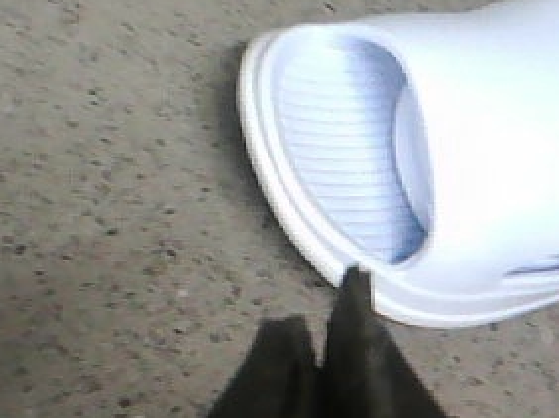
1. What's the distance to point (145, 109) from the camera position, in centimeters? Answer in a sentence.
Point (145, 109) sits about 30.1 centimeters away.
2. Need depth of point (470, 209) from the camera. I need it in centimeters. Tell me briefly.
Looks like 28.0 centimeters.
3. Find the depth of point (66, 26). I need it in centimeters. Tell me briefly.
Looks like 29.9 centimeters.
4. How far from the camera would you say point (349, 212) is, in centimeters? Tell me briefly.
28.8 centimeters or so.
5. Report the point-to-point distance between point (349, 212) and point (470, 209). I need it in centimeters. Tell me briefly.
Somewhere around 3.6 centimeters.
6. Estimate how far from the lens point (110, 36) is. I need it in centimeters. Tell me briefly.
Looks like 30.4 centimeters.
